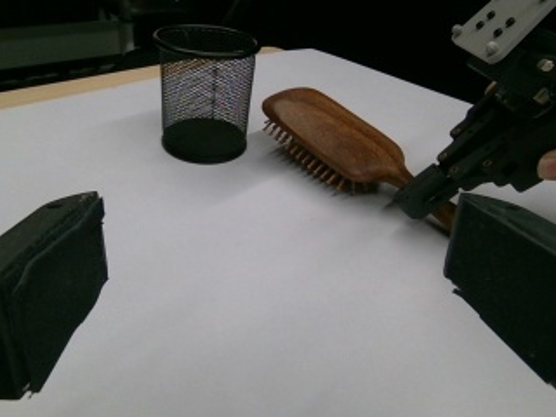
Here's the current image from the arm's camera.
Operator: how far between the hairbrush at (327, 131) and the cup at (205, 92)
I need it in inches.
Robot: Roughly 4.2 inches.
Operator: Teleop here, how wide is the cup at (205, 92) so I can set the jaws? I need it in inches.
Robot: Roughly 3.0 inches.
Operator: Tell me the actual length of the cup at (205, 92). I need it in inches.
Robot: Roughly 5.0 inches.
